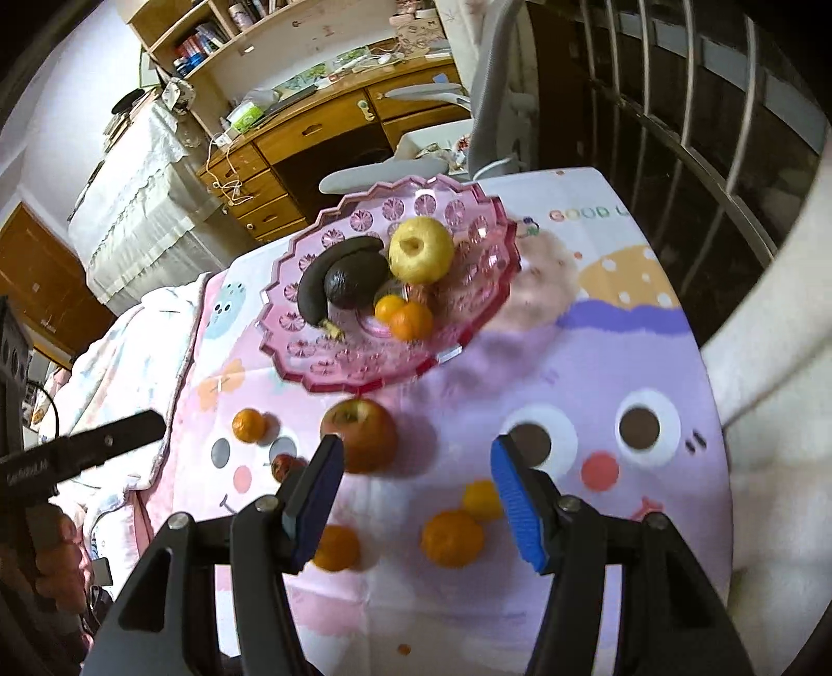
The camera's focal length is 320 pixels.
Prompt: Depth estimate for the pink plastic fruit plate located at [368, 360], please.
Response: ~288 mm

Prompt: What's the actual width across the dark avocado located at [353, 280]?
Response: ~55 mm

